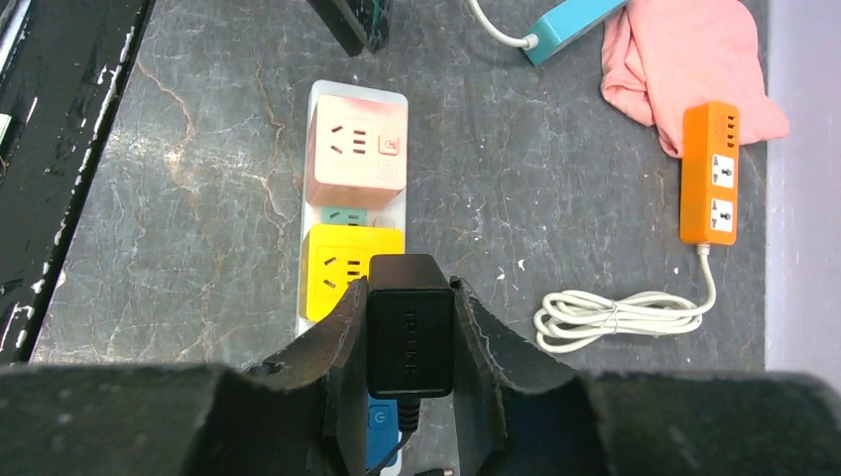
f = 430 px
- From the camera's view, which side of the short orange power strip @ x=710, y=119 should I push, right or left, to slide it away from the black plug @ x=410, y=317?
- Left.
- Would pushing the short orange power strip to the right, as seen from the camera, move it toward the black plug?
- No.
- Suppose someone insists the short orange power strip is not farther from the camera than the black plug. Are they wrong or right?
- Wrong.
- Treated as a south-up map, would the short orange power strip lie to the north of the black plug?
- No.
